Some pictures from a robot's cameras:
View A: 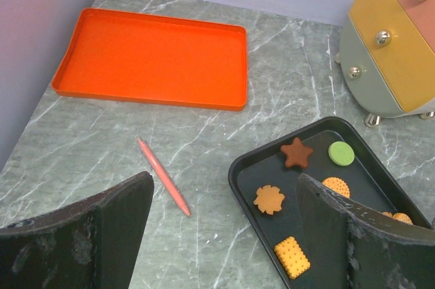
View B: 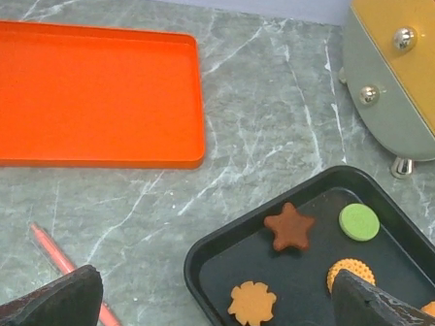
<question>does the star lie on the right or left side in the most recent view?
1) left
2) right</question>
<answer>2</answer>
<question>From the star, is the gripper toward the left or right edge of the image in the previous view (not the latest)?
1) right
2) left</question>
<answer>2</answer>
